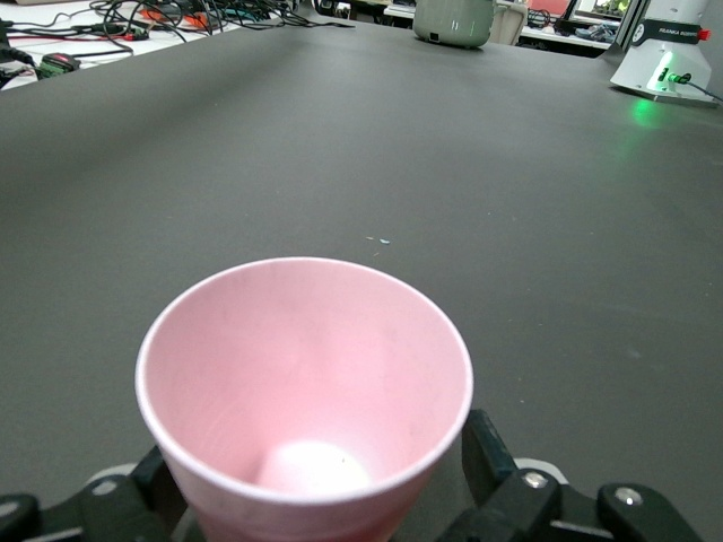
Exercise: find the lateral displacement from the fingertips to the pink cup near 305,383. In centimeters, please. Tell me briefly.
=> Approximately 1.0 centimeters left.
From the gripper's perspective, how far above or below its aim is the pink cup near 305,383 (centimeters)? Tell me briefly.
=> 2.6 centimeters up in the tool frame.
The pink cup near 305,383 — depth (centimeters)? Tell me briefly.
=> Close to 15.3 centimeters.
